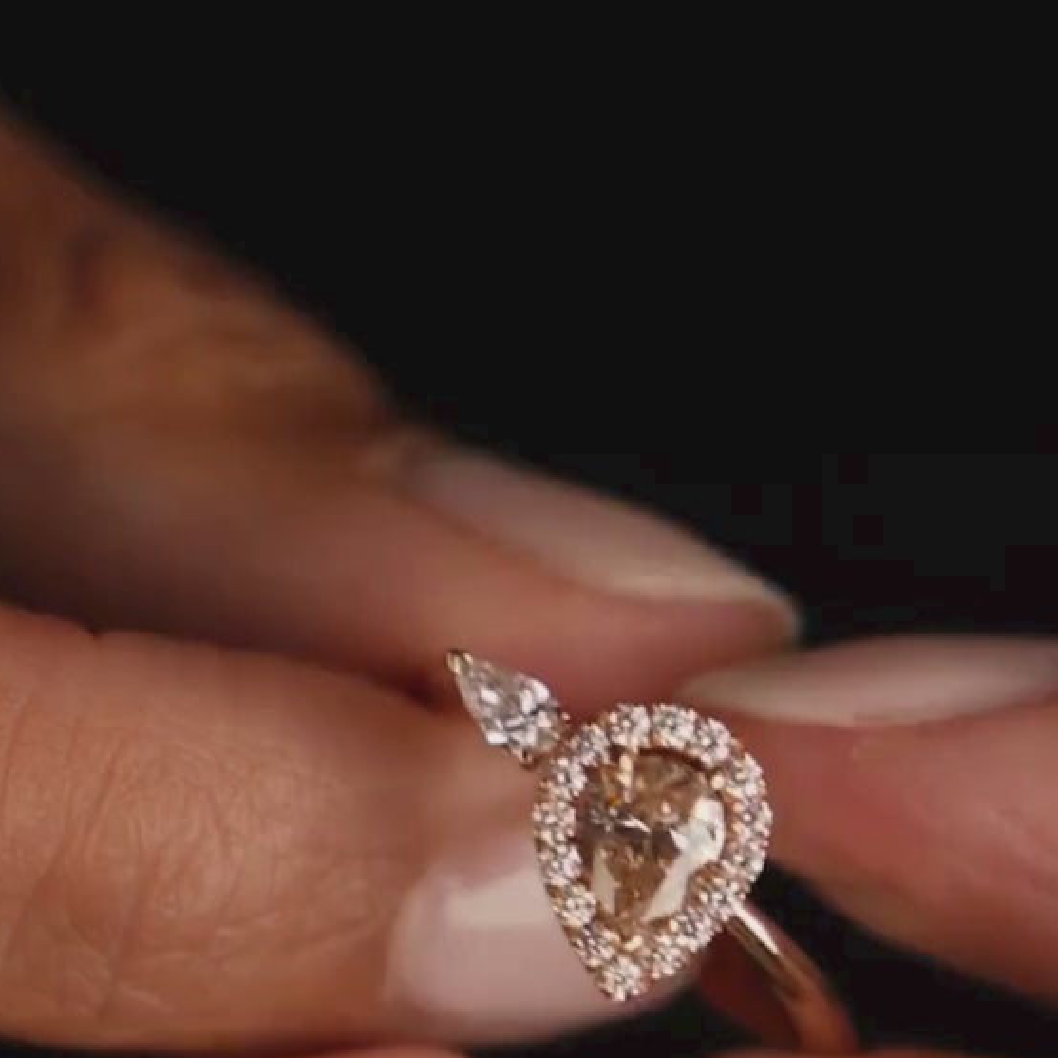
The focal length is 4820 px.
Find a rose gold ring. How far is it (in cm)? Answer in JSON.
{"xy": [656, 850], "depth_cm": 15.3}
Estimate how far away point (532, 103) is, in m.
0.210
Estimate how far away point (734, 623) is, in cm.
16.6
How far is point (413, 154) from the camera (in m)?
0.212
